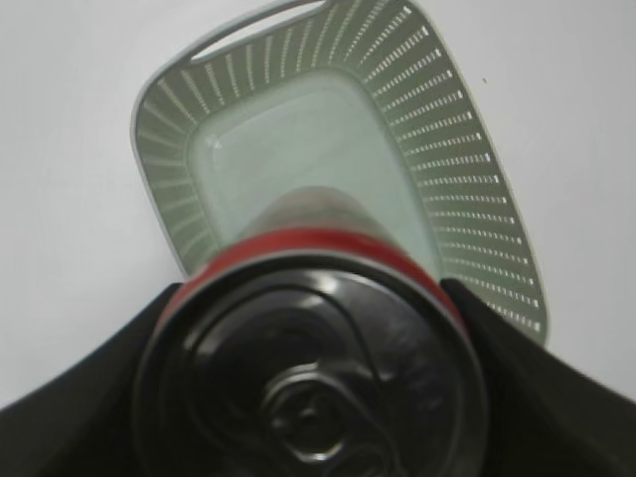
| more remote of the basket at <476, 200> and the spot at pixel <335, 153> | The spot at pixel <335, 153> |
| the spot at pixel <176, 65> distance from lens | 0.204 m |
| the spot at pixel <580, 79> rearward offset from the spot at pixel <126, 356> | 0.245 m |
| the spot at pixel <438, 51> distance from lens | 0.227 m |
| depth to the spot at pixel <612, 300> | 0.345 m |
